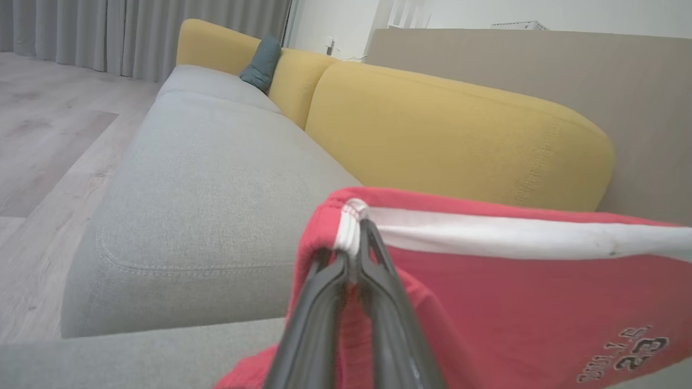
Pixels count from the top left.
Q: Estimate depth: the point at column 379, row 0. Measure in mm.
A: Roughly 1544 millimetres.
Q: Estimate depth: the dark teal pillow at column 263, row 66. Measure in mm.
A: Roughly 2035 millimetres.
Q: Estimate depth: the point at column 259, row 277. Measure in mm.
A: Roughly 378 millimetres.
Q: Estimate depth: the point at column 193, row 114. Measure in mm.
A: Roughly 851 millimetres.
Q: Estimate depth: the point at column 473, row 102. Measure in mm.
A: Roughly 612 millimetres.
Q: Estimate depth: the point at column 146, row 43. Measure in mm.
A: Roughly 2752 millimetres.
